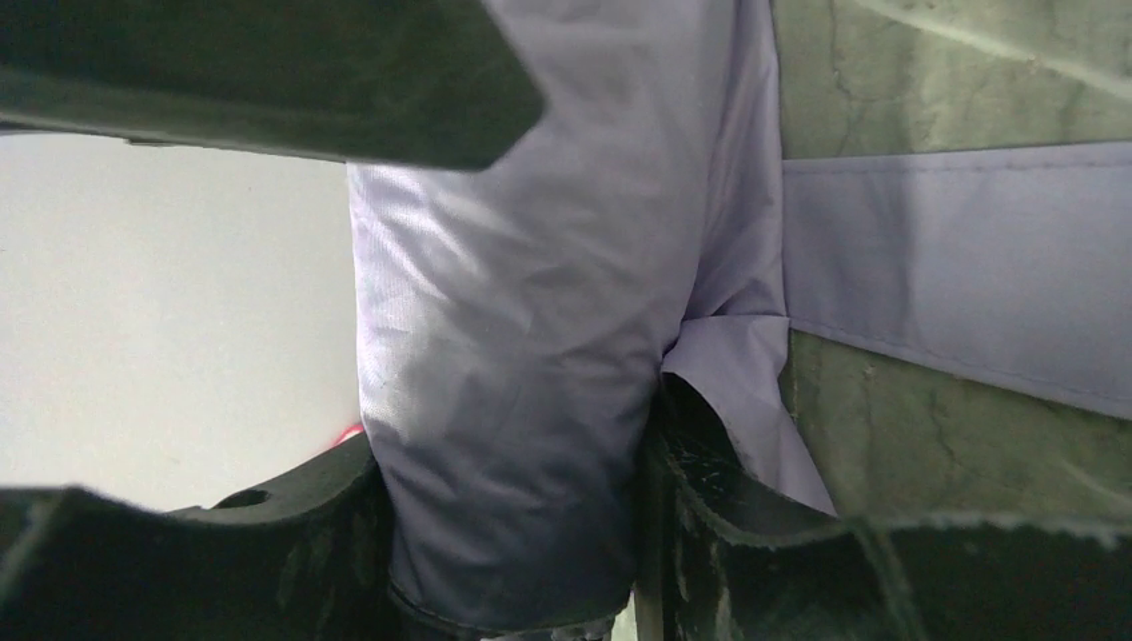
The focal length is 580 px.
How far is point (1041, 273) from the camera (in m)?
0.07
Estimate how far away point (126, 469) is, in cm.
52.8
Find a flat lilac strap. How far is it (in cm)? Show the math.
Location: (955, 267)
Edges: (957, 152), (957, 374)
Apparent size = 374 - 152 = 222 px
Physical size: about 3.1 cm
Depth = focal length * physical size / apparent size = 580 * 3.1 / 222 = 8.1 cm
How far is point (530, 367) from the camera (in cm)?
8.8
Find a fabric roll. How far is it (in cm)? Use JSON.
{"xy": [514, 374], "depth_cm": 8.8}
